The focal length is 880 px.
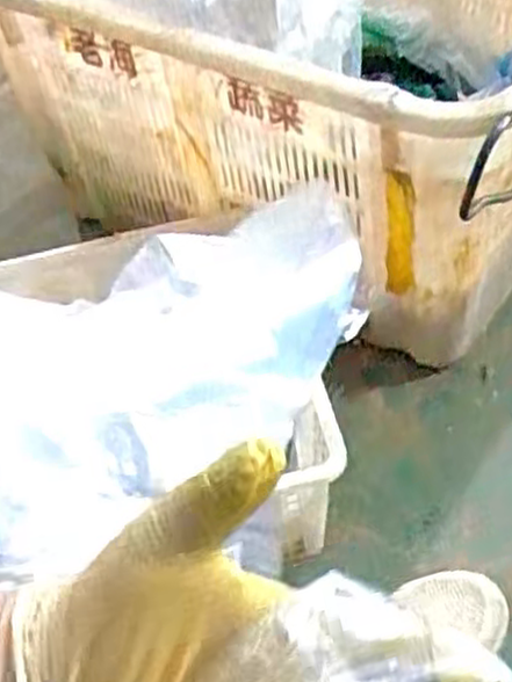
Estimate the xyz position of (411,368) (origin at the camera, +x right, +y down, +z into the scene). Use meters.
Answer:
(0.175, 0.031, 0.975)

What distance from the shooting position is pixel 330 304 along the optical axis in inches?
28.51

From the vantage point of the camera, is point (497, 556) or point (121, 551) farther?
point (497, 556)

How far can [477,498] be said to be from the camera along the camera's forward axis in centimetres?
84.5

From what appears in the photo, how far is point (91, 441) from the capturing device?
65.2 cm

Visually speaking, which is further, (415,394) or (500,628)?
(415,394)

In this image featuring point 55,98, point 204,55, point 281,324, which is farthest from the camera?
point 55,98

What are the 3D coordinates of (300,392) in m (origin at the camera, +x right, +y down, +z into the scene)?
(0.038, 0.044, 0.740)

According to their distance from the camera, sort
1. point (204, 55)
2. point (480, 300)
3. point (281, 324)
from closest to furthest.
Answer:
point (281, 324) < point (204, 55) < point (480, 300)

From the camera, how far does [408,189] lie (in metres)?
0.782

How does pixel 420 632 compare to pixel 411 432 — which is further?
pixel 411 432

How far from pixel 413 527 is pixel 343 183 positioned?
0.333m

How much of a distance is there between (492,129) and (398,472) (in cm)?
36.6

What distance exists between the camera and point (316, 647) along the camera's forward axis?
0.981ft

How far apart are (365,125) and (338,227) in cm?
9.1

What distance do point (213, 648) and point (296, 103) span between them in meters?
0.572

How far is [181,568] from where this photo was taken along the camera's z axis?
305 millimetres

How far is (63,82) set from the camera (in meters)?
0.983

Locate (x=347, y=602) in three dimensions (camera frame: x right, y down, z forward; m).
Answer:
(0.032, 0.091, 0.303)

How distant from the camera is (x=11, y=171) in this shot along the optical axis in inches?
53.96

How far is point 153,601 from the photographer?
1.013ft

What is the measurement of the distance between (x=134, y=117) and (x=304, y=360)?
0.393 meters

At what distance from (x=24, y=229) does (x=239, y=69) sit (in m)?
0.537
